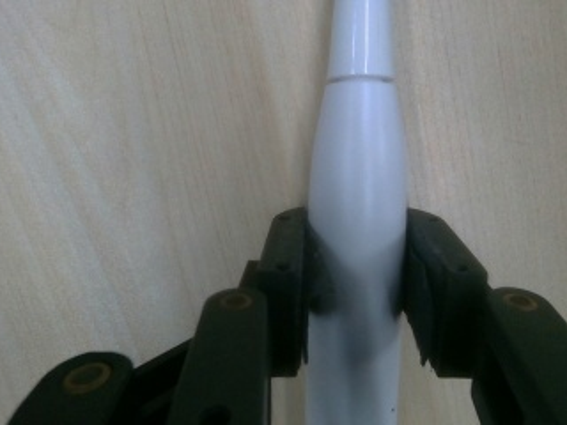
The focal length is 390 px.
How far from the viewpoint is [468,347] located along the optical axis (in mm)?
71

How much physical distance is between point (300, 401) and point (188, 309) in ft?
0.169

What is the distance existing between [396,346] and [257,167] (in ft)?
0.222

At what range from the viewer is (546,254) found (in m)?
0.126

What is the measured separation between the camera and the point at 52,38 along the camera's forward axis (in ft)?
0.389

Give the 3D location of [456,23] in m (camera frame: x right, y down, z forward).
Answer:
(0.053, -0.058, 0.112)

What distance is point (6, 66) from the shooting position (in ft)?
0.396

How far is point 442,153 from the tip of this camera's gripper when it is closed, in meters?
0.043

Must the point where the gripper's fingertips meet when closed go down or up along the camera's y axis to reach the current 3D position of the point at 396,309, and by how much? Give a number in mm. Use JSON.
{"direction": "down", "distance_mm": 17}

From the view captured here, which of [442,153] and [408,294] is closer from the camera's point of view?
[408,294]

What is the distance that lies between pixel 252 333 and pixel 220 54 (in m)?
0.089

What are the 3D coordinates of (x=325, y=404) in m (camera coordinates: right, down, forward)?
(0.011, 0.052, 0.104)

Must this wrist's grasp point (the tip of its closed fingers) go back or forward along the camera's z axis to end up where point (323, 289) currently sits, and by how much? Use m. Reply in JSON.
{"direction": "back", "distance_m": 0.020}

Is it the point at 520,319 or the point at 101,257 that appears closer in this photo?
the point at 520,319

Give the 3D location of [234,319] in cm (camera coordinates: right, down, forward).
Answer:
(-0.8, 1.7, 6.4)

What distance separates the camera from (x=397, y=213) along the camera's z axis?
3.30 inches

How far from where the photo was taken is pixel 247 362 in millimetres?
55

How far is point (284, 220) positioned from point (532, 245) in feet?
0.302

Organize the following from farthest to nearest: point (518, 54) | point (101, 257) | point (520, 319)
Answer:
point (101, 257) > point (518, 54) > point (520, 319)

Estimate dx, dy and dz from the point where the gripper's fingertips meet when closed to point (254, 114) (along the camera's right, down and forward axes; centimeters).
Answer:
(-2.8, -3.7, 1.0)

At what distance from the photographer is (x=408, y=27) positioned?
113mm

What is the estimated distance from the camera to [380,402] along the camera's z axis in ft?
0.323

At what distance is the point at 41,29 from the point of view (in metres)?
0.118

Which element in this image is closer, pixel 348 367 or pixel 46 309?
pixel 348 367

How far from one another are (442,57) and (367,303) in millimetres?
80

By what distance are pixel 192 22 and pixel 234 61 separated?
16 millimetres

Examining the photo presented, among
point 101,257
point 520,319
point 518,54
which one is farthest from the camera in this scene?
point 101,257
